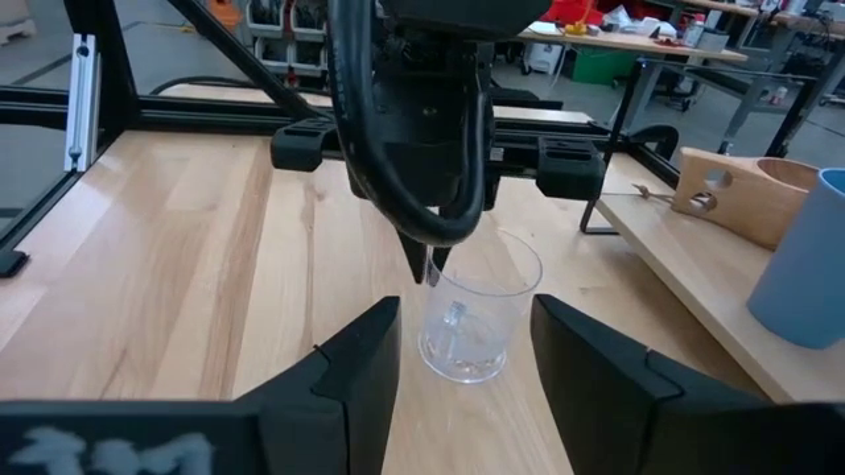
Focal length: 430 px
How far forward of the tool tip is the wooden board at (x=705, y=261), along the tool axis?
Roughly 24.2 cm
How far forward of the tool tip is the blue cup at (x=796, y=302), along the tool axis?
Roughly 15.7 cm
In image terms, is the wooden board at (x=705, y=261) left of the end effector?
No
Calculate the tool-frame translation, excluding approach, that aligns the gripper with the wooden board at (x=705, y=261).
Right by 23.4 cm, down by 9.2 cm
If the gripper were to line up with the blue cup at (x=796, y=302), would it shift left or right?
Right
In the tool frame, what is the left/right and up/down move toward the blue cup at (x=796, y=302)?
Right by 24.1 cm, down by 8.5 cm
